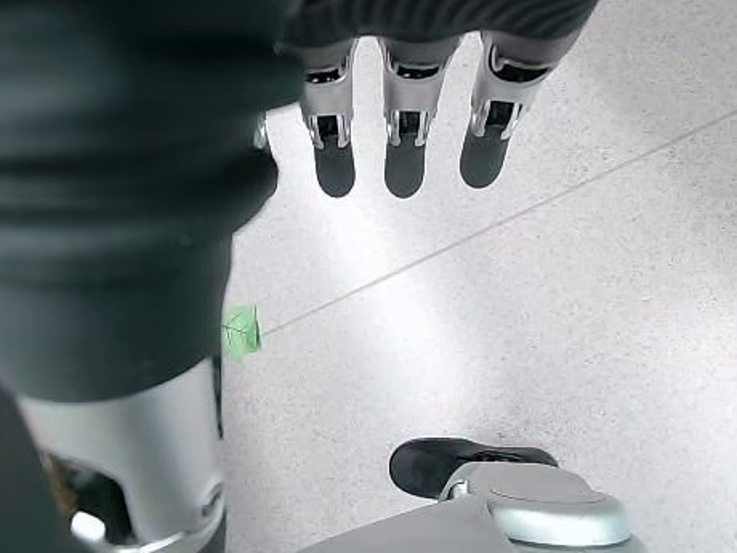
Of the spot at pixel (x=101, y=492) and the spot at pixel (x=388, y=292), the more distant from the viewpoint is the spot at pixel (x=388, y=292).
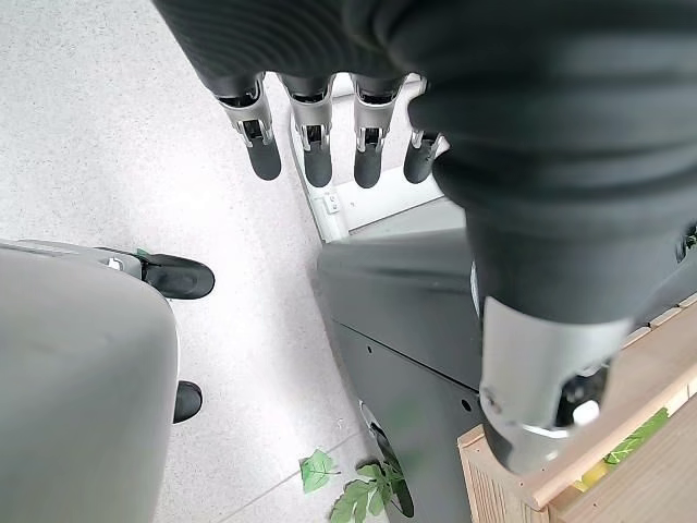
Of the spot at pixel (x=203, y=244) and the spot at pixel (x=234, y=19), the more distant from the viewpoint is the spot at pixel (x=203, y=244).
